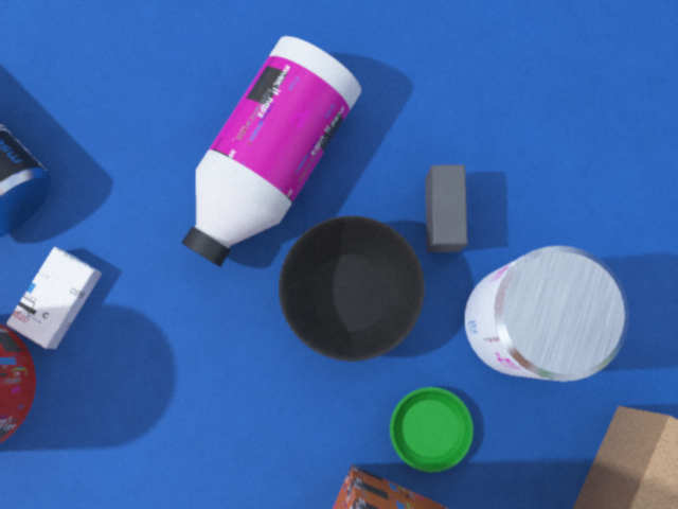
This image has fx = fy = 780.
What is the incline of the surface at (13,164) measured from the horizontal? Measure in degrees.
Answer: 45°
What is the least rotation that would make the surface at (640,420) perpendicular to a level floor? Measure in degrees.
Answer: 0°
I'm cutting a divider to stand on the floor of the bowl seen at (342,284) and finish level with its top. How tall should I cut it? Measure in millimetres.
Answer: 40 millimeters
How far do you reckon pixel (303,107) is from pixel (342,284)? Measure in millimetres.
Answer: 123 millimeters
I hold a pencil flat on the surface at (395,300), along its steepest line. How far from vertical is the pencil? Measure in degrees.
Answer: 44°
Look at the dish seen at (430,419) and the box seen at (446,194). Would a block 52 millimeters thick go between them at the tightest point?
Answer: yes
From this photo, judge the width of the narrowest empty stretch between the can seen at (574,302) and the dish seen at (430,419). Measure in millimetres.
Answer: 30 millimeters
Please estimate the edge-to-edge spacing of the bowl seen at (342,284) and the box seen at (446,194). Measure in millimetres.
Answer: 14 millimeters
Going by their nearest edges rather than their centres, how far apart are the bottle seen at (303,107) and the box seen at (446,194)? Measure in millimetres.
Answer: 66 millimeters
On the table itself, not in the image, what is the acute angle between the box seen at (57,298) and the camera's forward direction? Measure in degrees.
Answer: 30°
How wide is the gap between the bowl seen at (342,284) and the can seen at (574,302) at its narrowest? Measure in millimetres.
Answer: 33 millimeters
